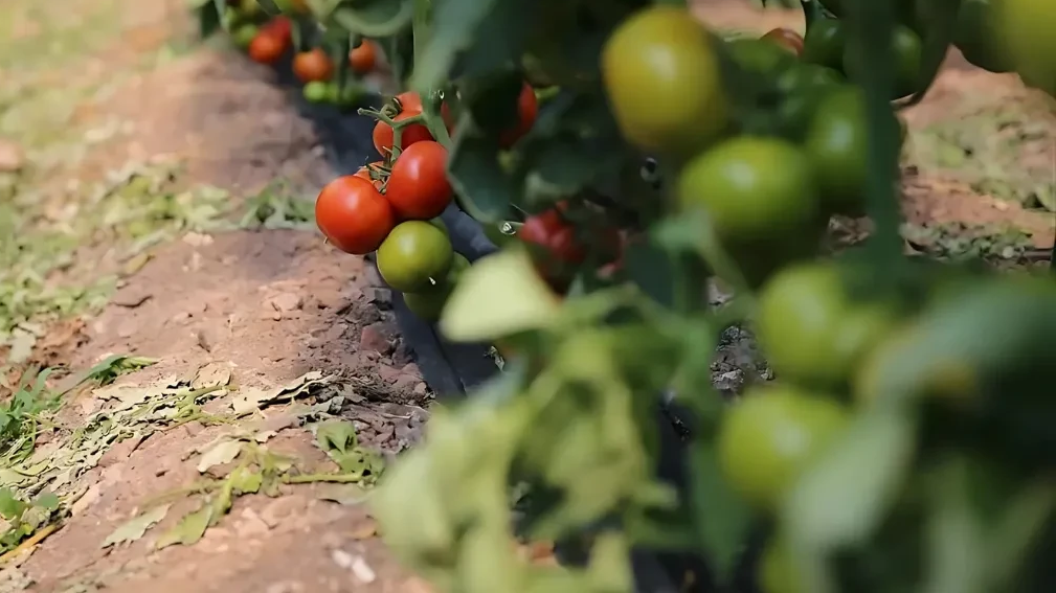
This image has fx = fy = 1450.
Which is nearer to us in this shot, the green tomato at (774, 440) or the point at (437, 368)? The green tomato at (774, 440).
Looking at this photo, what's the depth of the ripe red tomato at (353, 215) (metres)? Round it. 1.09 metres.
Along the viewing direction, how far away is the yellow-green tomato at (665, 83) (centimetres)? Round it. 67 centimetres.
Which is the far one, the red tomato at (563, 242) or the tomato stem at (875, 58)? The red tomato.
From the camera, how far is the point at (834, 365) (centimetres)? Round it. 62 centimetres.
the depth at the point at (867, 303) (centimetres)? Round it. 63 centimetres.
